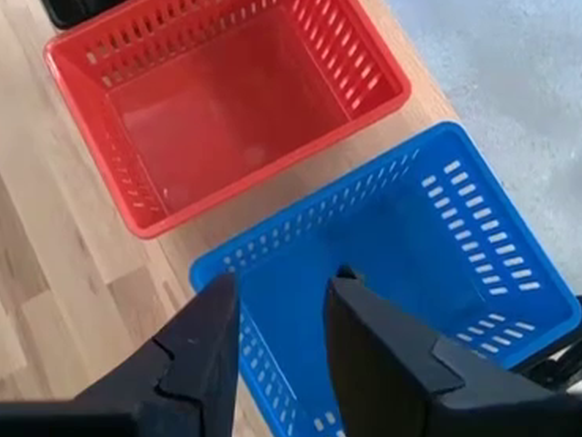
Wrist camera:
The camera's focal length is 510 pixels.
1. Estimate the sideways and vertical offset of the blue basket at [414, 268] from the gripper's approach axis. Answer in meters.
Right 0.09 m, then down 0.08 m
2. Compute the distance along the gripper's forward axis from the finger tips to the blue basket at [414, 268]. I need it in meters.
0.17 m
